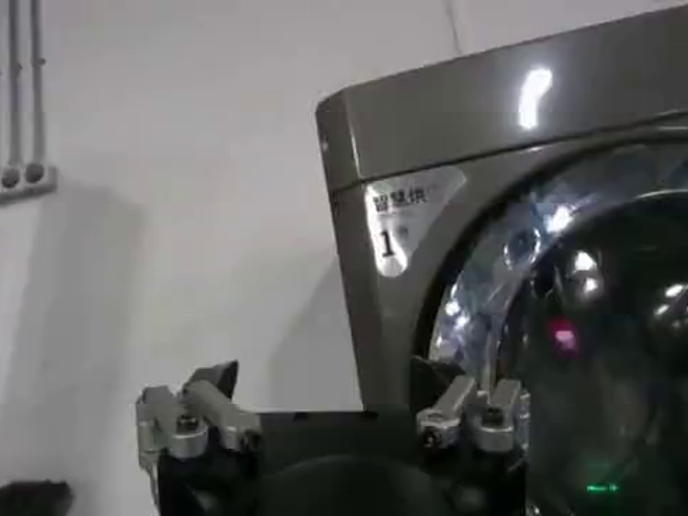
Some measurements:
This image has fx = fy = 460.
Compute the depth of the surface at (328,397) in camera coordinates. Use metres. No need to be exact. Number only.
1.3
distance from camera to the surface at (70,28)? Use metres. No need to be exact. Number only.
1.6
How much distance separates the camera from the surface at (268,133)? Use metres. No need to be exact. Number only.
1.4
